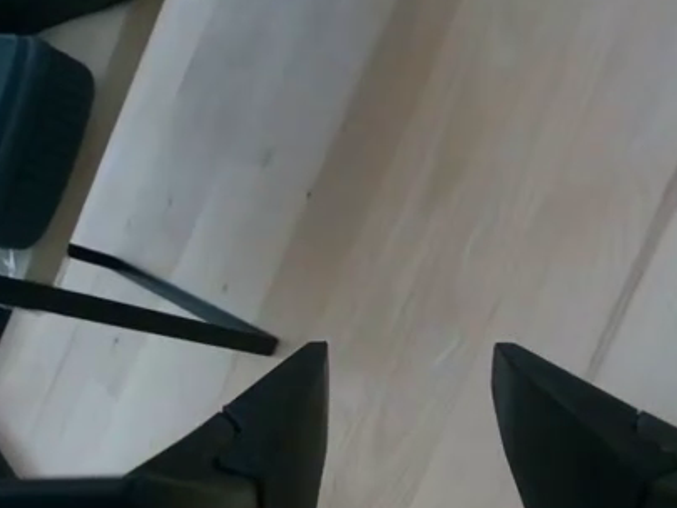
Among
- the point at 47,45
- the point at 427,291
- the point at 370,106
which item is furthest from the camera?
the point at 370,106

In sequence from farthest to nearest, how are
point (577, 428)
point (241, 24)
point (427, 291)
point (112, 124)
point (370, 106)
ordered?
point (241, 24) > point (370, 106) > point (427, 291) > point (112, 124) > point (577, 428)

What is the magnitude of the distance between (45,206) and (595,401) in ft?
0.614

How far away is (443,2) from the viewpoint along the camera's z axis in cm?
32.0

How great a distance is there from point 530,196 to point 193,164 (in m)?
0.271

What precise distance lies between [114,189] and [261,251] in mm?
206

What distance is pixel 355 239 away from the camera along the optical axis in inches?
12.31

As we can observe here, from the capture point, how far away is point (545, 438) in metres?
0.079

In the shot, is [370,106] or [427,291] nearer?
[427,291]

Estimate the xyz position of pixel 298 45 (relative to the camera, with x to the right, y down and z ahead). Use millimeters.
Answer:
(-28, -146, 389)

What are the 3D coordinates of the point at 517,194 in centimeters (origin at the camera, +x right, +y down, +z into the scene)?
(8.7, -2.9, 25.9)

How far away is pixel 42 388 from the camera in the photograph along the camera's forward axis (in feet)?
1.562

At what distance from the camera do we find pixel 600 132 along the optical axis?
0.242m

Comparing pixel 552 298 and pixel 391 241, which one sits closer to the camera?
pixel 552 298

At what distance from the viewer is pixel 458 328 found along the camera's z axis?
259 millimetres

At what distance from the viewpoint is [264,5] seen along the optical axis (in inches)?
16.81

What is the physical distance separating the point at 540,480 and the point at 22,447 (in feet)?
1.675

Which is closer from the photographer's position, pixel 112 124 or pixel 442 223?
pixel 112 124

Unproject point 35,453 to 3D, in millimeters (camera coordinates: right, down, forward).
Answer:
(-252, 167, 456)

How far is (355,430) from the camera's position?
10.96 inches

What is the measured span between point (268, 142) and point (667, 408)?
0.288m

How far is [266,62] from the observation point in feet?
1.336

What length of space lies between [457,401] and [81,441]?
318 millimetres
